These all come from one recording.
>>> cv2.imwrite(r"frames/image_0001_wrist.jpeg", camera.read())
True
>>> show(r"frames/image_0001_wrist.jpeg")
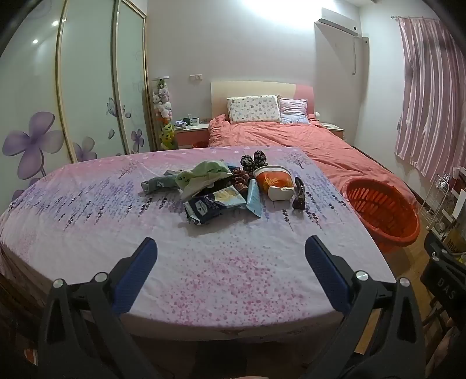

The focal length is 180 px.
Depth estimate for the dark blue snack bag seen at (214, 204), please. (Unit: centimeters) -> 30.6 centimetres or so.
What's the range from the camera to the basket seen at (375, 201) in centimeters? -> I'd estimate 44.9 centimetres.
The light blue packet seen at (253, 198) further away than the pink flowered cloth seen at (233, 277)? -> yes
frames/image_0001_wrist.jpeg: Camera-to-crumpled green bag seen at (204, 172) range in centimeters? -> The camera is 34.1 centimetres from the crumpled green bag seen at (204, 172).
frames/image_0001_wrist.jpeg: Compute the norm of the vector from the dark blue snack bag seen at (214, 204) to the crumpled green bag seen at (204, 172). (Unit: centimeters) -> Around 7.2 centimetres.
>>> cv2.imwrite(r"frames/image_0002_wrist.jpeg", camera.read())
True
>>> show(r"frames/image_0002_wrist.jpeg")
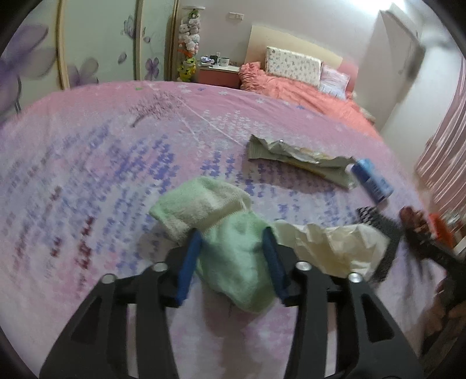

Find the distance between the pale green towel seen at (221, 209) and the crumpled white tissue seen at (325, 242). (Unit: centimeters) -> Roughly 8.1 centimetres.
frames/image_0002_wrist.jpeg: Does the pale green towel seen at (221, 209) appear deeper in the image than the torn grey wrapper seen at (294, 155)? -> no
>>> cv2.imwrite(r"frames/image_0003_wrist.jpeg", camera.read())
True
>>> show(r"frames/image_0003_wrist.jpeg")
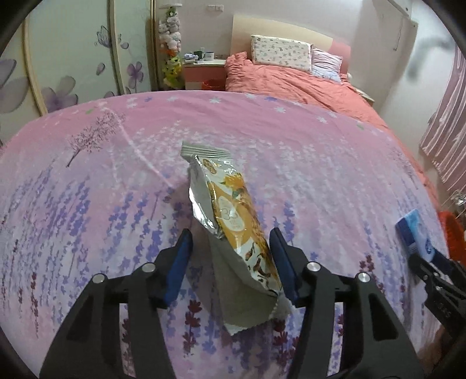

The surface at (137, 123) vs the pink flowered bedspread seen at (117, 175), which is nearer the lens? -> I'd say the pink flowered bedspread seen at (117, 175).
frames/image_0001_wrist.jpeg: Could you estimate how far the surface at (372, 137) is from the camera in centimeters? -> Roughly 215.1 centimetres from the viewpoint.
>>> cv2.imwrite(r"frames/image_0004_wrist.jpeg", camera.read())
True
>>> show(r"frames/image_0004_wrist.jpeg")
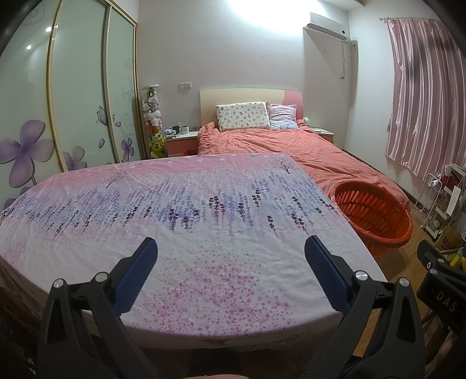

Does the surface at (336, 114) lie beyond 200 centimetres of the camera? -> yes
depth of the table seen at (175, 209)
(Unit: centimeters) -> The camera is 35.3 centimetres from the table seen at (175, 209).
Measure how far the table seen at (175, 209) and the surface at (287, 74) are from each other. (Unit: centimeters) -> Somewhere around 256.1 centimetres.
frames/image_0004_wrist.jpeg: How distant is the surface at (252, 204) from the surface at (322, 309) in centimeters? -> About 24.6 centimetres, straight-line.
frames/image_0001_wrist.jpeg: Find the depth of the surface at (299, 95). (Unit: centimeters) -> Estimated at 209.2 centimetres.
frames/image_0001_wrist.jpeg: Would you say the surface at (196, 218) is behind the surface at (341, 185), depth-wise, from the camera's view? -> no
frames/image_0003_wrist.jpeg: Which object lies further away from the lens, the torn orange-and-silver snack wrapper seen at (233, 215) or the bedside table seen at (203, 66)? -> Probably the bedside table.
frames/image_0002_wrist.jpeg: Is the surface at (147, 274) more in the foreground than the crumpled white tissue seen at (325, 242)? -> yes
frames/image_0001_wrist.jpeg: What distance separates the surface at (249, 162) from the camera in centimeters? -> 42.5 centimetres.
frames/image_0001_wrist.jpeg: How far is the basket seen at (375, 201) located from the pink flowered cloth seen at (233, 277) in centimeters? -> My estimate is 53.3 centimetres.
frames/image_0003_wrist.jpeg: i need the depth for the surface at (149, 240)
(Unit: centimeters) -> Around 12.2 centimetres.
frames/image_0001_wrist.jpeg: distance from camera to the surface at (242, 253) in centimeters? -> I'd estimate 25.4 centimetres.
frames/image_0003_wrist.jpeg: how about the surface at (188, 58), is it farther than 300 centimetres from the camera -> no
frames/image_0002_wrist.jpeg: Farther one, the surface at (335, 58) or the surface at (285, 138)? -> The surface at (335, 58) sits farther back.
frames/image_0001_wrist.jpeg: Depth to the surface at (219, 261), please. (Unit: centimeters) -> It's roughly 24.2 centimetres from the lens.
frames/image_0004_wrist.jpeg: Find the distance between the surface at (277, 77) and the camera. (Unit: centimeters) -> Its depth is about 207.1 centimetres.
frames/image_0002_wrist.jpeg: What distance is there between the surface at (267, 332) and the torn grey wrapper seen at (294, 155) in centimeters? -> About 17.5 centimetres, straight-line.
